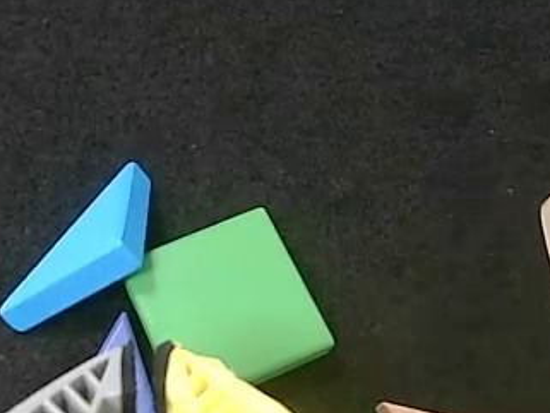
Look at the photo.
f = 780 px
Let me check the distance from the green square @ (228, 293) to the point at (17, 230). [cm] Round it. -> roughly 5 cm
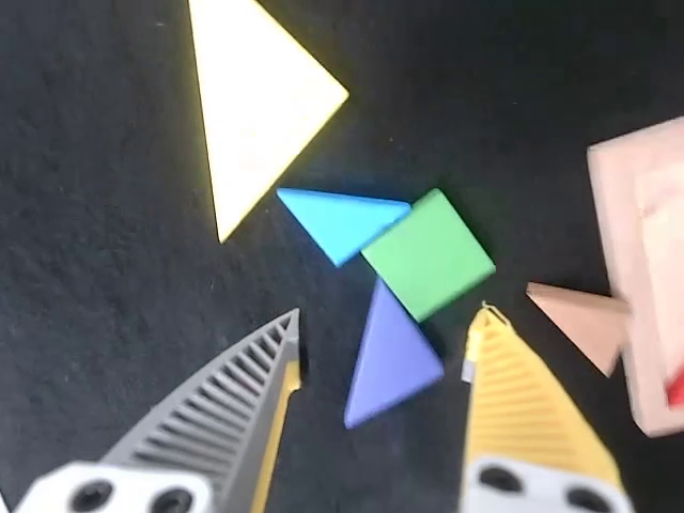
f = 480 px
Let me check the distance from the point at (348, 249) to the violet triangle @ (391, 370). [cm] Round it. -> roughly 5 cm
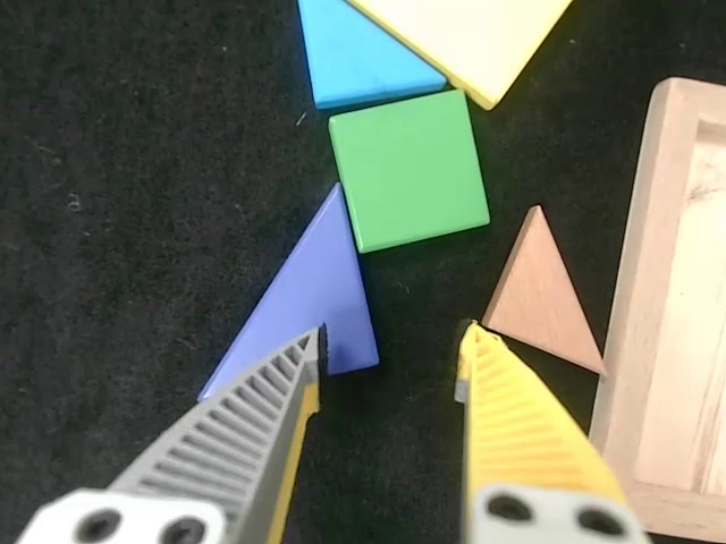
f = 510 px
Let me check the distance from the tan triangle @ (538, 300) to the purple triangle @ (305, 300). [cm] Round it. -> roughly 6 cm
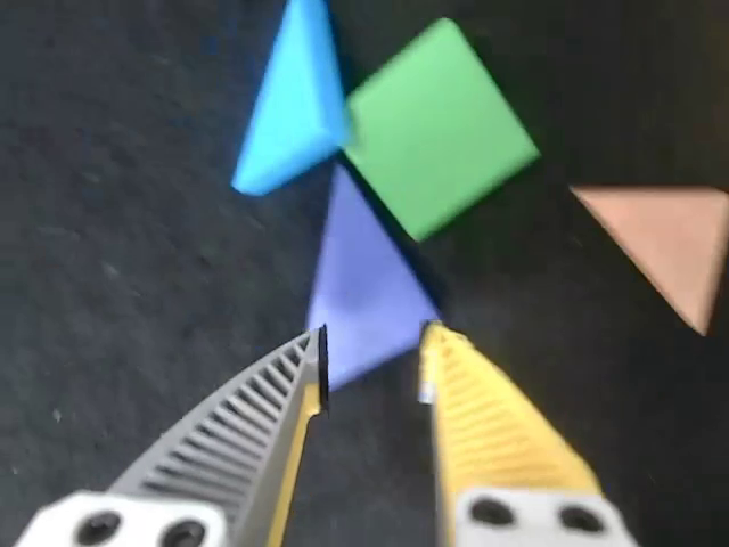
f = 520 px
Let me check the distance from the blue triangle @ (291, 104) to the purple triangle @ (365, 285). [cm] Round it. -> roughly 5 cm
